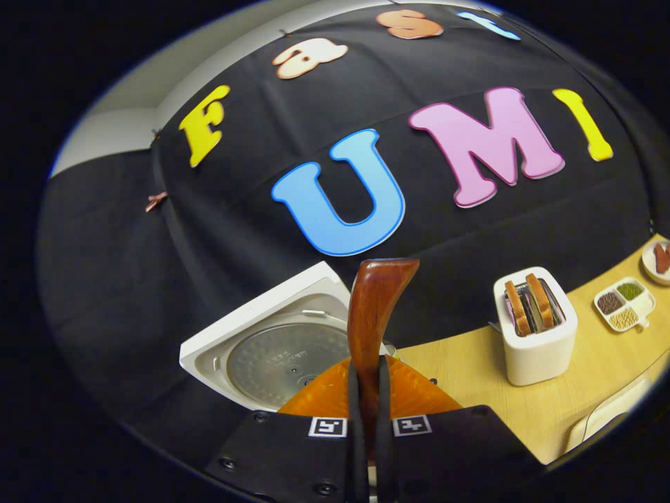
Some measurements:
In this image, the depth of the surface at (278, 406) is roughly 24.3 centimeters.
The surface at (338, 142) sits 50.3 centimeters from the camera.
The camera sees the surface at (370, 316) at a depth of 10.4 centimeters.
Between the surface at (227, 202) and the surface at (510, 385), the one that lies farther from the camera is the surface at (227, 202).
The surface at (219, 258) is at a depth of 60.5 centimeters.
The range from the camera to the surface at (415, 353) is 53.5 centimeters.
